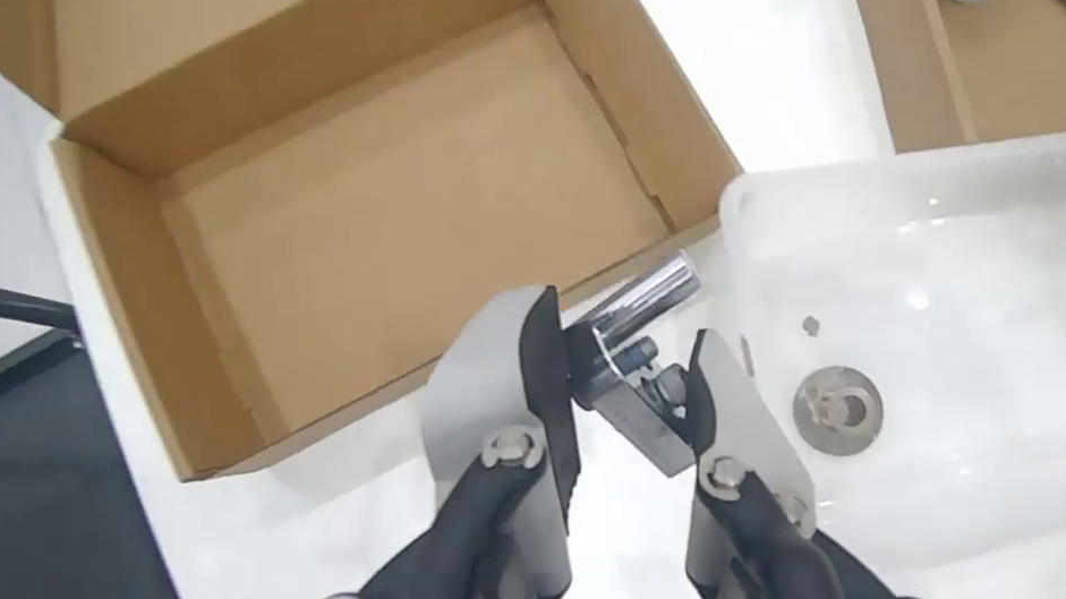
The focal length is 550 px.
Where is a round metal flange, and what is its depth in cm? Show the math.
Position in the image: (835, 405)
Endpoints: (792, 411), (883, 411)
Span in pixels = 883 − 792 = 91 px
Physical span ≈ 5.9 cm
Depth = focal length × physical span / span in pixels = 550 × 5.9 / 91 = 35.7 cm
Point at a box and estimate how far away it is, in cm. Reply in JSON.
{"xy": [351, 82], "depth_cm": 35.3}
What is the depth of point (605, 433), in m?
0.335
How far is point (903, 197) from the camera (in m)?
0.334
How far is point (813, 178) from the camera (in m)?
0.263
